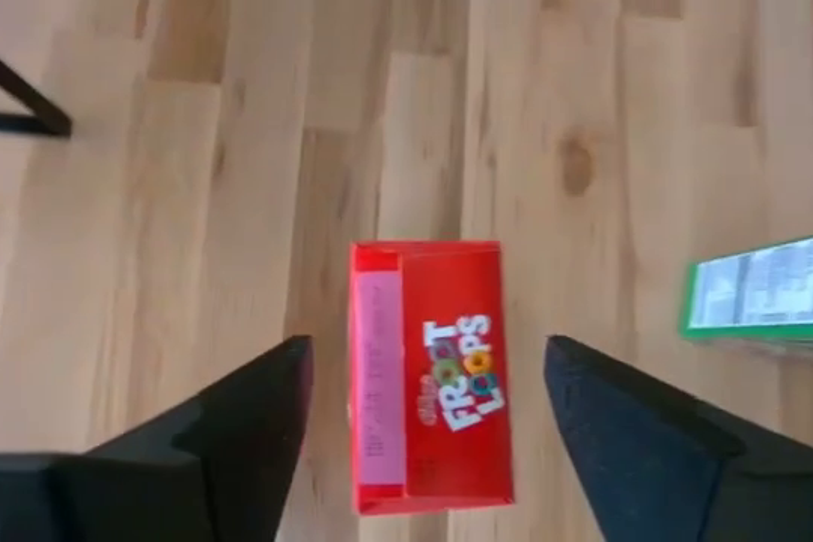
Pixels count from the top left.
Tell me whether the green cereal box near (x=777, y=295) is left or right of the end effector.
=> right
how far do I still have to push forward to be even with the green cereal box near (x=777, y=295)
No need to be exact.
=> approx. 10cm
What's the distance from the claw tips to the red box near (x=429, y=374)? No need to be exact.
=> approx. 2cm
